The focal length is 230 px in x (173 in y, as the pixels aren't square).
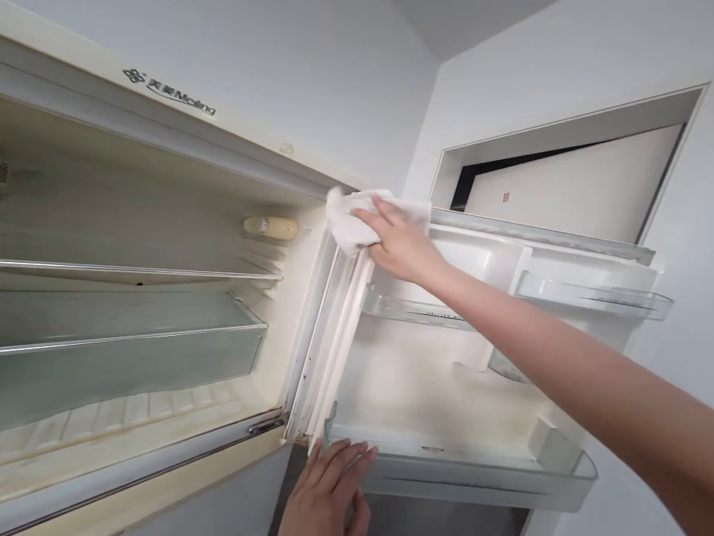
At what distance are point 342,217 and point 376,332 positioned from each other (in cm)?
26.0

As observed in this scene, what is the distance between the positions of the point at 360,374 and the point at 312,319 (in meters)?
0.155

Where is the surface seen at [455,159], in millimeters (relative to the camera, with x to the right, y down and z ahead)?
(556, -814, 1302)

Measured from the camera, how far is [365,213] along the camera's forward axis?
0.914ft

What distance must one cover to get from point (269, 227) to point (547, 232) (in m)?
0.509

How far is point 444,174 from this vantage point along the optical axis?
131.3 centimetres

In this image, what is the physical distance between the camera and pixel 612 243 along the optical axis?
1.240 ft

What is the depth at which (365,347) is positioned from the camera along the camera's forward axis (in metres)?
0.400

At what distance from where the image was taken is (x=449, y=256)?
0.370 meters

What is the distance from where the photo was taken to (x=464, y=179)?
139.8cm

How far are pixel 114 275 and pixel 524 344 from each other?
0.883 meters

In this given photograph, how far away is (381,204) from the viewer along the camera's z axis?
29.2 centimetres

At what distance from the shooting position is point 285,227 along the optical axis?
1.565ft

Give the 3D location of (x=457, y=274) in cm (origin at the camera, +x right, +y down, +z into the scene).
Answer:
(10.2, 0.8, 23.3)

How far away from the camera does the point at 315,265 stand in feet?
1.381

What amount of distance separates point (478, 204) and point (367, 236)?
143.5cm

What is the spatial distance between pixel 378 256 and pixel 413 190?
1.263 meters

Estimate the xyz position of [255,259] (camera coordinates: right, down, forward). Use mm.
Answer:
(-267, -30, 612)
